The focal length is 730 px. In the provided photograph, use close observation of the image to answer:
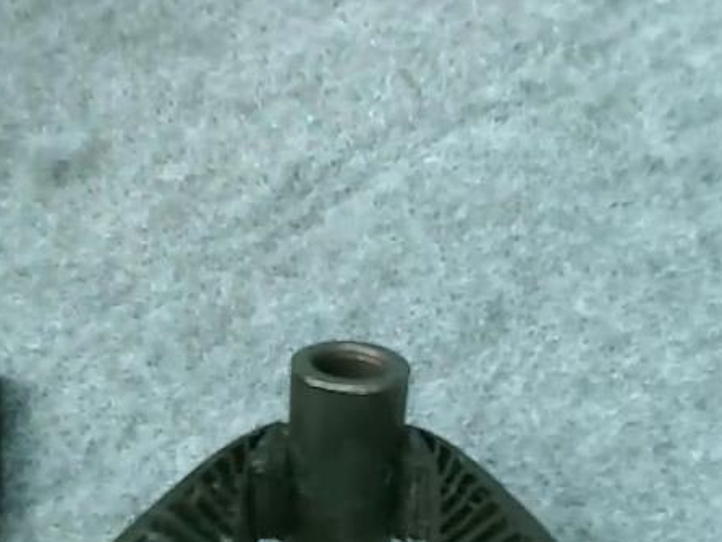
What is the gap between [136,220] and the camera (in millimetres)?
169

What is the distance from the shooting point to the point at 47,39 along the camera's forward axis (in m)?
0.18

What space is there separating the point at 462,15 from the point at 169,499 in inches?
4.60

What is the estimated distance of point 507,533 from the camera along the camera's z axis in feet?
0.31

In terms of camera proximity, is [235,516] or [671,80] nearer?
[235,516]

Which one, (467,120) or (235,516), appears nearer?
(235,516)

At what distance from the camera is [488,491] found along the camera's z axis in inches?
4.13

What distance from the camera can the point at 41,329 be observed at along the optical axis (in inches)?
6.71

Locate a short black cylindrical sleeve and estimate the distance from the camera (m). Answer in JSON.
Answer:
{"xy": [350, 402], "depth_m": 0.102}

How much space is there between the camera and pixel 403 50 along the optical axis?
0.535 ft

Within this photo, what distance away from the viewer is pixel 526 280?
0.15m

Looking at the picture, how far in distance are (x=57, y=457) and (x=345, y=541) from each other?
87mm

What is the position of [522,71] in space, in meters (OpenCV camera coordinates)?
(0.035, -0.043, 0.158)

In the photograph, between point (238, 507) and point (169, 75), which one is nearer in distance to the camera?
point (238, 507)

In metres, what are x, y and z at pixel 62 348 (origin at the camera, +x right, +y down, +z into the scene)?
(-0.068, 0.018, 0.169)

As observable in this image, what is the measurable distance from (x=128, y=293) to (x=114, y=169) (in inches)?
1.14

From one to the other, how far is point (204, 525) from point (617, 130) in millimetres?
114

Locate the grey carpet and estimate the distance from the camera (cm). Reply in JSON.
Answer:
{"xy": [578, 162], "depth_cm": 15.5}

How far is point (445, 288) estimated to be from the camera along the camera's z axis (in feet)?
0.51
